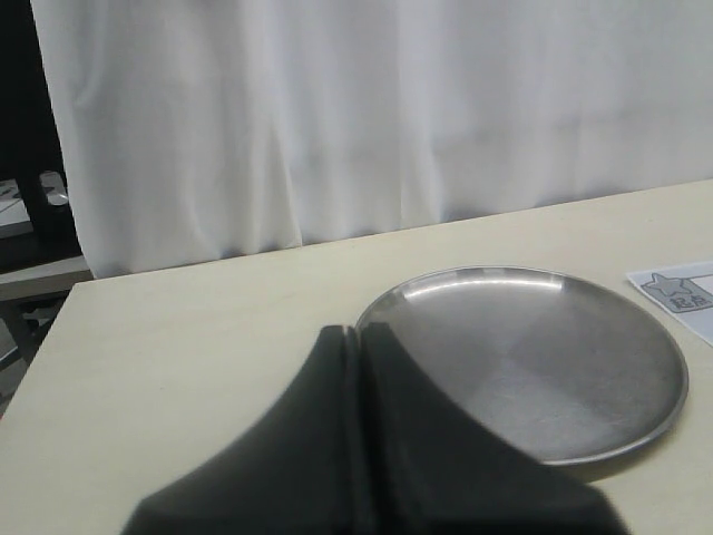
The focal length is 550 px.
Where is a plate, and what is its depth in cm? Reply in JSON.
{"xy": [565, 368], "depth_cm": 42.5}
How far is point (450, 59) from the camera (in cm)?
64.1
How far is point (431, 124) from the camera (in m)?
0.67
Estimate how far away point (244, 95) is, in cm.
60.0
